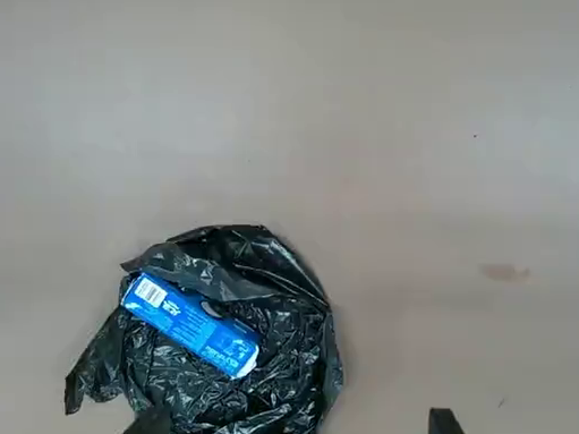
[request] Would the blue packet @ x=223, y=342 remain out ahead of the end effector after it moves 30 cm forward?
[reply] yes
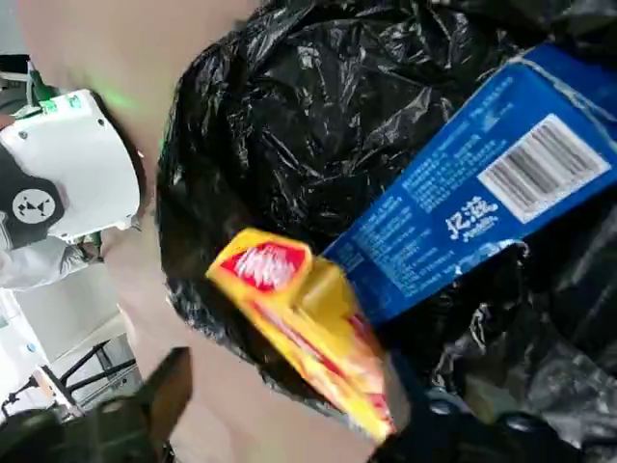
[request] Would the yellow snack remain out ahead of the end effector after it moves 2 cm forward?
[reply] yes
